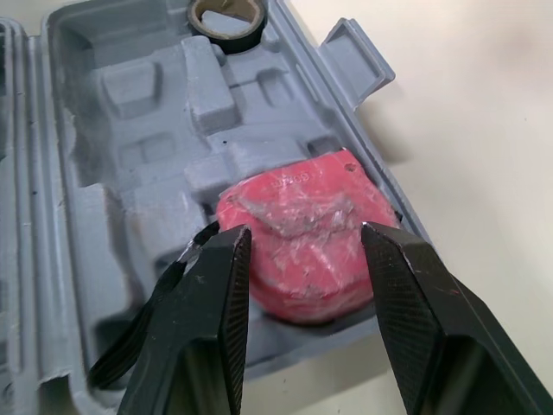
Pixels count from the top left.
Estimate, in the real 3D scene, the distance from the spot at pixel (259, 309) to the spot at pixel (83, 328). 5.6cm.
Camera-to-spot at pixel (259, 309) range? 11.4cm.
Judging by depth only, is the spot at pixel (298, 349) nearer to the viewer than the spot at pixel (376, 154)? Yes.
